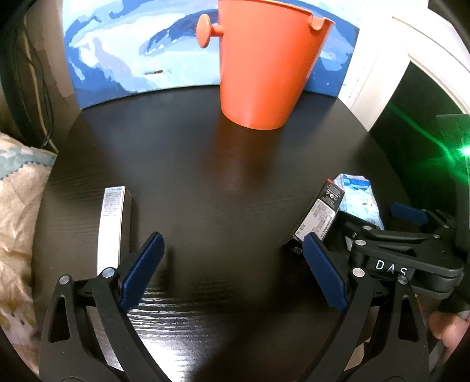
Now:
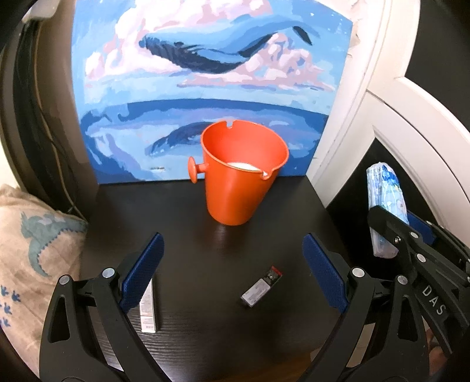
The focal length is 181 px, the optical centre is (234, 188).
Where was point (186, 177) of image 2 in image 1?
[191, 82]
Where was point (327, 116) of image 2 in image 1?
[358, 29]
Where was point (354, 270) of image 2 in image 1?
on the gripper
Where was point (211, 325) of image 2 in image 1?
[234, 294]
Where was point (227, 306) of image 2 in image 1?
[262, 255]
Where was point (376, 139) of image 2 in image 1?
[411, 62]
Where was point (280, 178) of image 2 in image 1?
[310, 94]
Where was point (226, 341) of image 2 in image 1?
[262, 324]
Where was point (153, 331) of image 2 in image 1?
hidden
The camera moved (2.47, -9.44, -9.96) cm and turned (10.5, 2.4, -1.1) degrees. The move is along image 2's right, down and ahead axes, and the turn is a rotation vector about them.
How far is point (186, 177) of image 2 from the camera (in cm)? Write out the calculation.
Match in image 1: (191, 82)
Lens distortion: too large to triangulate
Estimated depth ≈ 36.1 cm
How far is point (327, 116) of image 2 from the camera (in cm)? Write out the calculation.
Match in image 1: (358, 29)
Lens distortion: too large to triangulate
Estimated depth ≈ 32.1 cm
